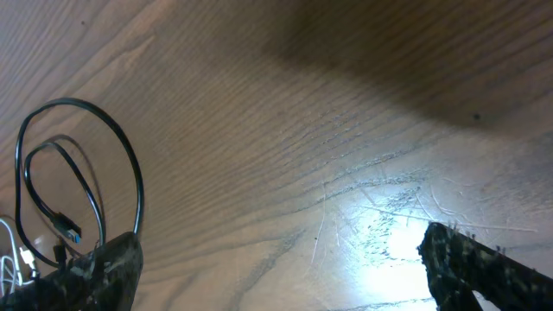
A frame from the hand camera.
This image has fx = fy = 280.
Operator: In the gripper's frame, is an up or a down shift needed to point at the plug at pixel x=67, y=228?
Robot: down
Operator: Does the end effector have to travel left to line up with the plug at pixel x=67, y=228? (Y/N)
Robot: Y
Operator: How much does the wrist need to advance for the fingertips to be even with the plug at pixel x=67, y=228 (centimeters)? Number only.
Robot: 17.6
